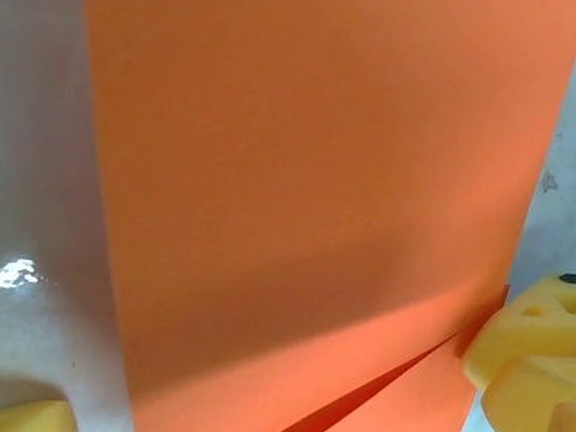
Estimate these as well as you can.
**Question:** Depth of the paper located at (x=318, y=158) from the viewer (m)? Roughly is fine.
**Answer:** 0.10m.

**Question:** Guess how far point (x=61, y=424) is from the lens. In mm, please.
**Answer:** 89mm.

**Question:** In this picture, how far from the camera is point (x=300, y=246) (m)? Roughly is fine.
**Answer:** 0.11m.

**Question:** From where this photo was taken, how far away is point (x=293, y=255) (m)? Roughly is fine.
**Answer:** 0.11m.

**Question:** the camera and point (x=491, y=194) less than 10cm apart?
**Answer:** Nope.

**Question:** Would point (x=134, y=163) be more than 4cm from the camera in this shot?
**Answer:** Yep.

